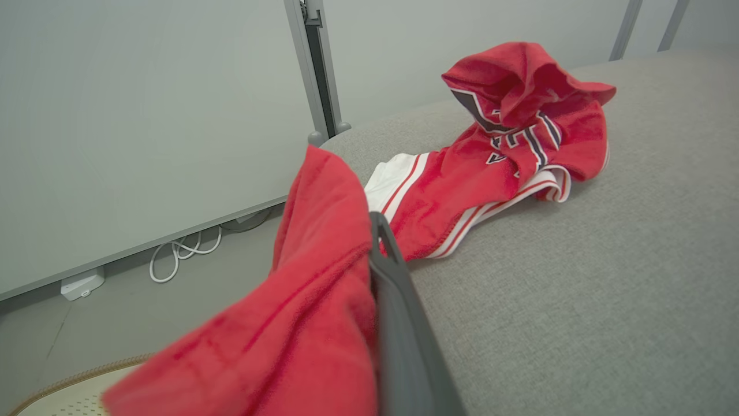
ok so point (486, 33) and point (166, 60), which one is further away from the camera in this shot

point (486, 33)

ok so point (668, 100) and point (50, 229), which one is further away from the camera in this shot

point (50, 229)

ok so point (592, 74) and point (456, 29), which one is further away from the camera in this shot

point (456, 29)

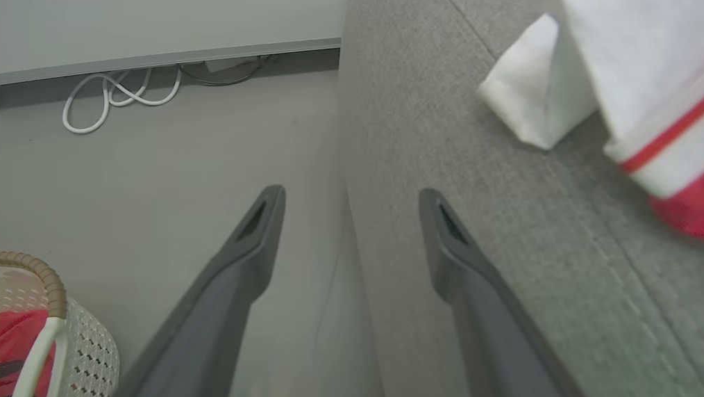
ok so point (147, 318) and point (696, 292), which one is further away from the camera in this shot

point (147, 318)

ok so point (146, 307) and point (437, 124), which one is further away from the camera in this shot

point (146, 307)

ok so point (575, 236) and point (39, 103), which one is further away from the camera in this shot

point (39, 103)

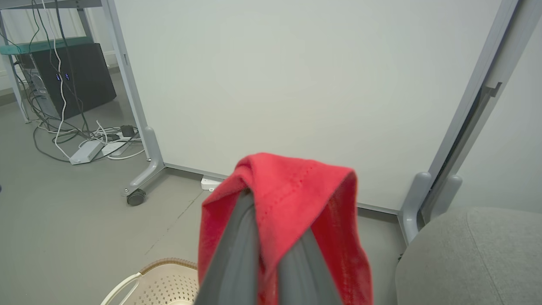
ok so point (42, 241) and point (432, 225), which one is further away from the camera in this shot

point (42, 241)

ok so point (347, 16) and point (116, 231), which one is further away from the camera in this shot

point (116, 231)

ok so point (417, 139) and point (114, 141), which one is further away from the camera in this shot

point (114, 141)

